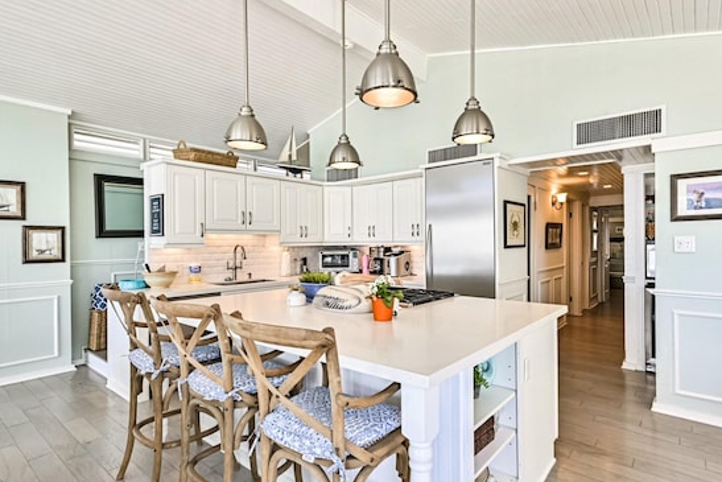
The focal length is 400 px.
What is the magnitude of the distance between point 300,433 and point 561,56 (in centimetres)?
382

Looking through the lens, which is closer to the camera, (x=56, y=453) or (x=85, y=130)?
(x=56, y=453)

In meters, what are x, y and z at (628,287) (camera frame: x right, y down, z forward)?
(2.80, 0.48, 4.09)

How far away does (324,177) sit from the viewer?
5.75 metres

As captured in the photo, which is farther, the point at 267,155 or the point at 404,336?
the point at 267,155

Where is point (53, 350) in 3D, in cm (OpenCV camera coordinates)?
(-321, 115, 440)

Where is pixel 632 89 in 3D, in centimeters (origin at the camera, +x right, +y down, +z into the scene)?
(225, -126, 324)

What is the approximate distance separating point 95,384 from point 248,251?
204cm

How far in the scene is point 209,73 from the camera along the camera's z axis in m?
4.20

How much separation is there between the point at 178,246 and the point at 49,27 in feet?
6.65

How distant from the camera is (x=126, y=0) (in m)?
3.15

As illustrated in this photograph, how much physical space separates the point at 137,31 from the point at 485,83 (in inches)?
126

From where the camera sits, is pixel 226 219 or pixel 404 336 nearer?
pixel 404 336

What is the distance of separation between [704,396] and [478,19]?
338 cm

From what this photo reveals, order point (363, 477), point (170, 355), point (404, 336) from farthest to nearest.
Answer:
point (170, 355)
point (404, 336)
point (363, 477)

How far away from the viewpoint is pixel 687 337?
3.01 metres

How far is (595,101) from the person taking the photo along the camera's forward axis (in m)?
3.44

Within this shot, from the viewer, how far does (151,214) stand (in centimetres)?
426

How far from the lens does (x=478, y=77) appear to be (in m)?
4.14

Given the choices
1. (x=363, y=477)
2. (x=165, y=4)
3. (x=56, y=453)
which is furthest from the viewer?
(x=165, y=4)

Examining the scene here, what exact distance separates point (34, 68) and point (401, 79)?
142 inches

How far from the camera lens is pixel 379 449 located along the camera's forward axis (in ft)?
4.43

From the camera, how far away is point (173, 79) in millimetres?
4183
